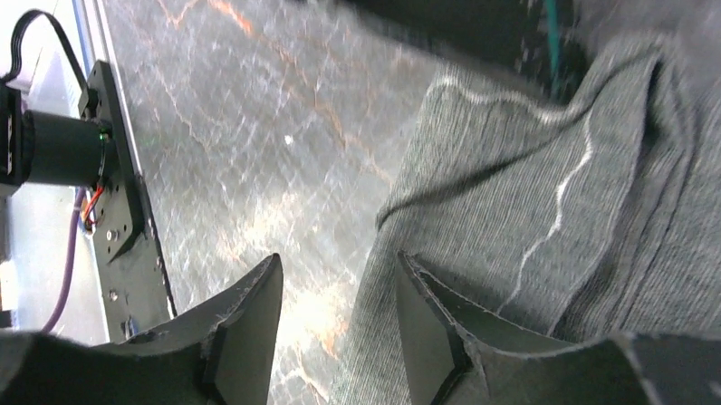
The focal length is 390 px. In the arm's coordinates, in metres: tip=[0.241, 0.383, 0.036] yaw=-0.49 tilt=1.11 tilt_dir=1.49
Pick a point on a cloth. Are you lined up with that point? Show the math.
Cloth: at (559, 201)
Spot straight below the gripper: (361, 261)
Gap right in the picture: about 0.073 m
Gap up in the picture: about 0.020 m
Picture right, in the arm's axes = (cos(yaw), sin(yaw)) = (cos(-0.49), sin(-0.49)) = (0.882, -0.471)
Picture up, in the arm's axes = (-sin(yaw), cos(yaw)) = (0.471, 0.882)
Move = gap right * picture right + gap up * picture up = 0.073 * (0.882, -0.471) + 0.020 * (0.471, 0.882) = (0.074, -0.017) m
Goal = tip + move = (0.241, 0.383) + (0.074, -0.017) = (0.315, 0.366) m
Distance to move = sqrt(0.074^2 + (-0.017)^2) = 0.076 m
Lined up (within 0.02 m)? 0.076 >= 0.02, so no
